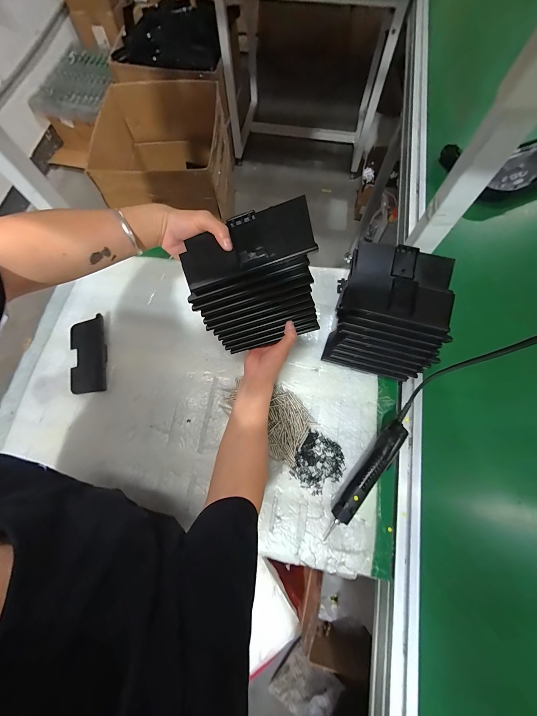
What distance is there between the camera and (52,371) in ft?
1.83

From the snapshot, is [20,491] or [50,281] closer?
[20,491]

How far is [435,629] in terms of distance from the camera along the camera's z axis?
747 millimetres

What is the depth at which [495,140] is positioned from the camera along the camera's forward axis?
1.026 feet

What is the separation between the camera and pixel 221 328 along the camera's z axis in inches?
16.92

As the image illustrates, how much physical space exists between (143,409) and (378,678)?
62.3 centimetres

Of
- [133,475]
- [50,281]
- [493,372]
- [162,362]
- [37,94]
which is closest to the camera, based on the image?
[50,281]

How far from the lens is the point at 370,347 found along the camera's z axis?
47.9 cm

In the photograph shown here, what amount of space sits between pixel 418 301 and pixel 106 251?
45.8 centimetres

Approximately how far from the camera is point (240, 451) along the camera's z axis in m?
0.38

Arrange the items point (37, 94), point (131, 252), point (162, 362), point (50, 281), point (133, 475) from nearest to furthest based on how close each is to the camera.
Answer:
point (50, 281) < point (131, 252) < point (133, 475) < point (162, 362) < point (37, 94)

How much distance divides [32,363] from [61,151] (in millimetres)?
2093

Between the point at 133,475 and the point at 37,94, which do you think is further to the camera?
the point at 37,94

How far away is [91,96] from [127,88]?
21.72 inches

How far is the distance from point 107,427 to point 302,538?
0.42 meters

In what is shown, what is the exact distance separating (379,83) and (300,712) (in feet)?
8.54

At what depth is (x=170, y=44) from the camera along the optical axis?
1289 millimetres

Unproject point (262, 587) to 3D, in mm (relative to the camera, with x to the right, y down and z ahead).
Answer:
(-14, 574, 667)

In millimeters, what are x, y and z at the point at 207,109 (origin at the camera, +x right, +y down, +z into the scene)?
(-313, -1273, 1365)

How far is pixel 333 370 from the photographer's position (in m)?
0.55

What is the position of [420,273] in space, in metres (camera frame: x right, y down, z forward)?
(0.270, -0.150, 0.474)

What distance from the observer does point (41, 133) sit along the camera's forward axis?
1.71 m

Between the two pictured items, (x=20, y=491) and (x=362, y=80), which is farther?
(x=362, y=80)
